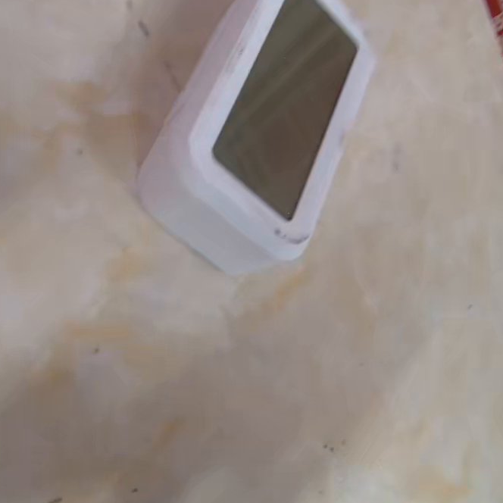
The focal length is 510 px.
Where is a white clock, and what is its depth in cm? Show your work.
Position in the image: (267, 104)
Edge pixels: (190, 76), (340, 156)
Size in pixels = sqrt((340 - 190)^2 + (156 - 76)^2) = 170 px
True size: about 7.8 cm
Distance from the camera = focal length * true size / size in pixels = 510 * 7.8 / 170 = 23.4 cm
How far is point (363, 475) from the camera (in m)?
0.297
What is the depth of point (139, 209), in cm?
23.6
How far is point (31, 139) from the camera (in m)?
0.212
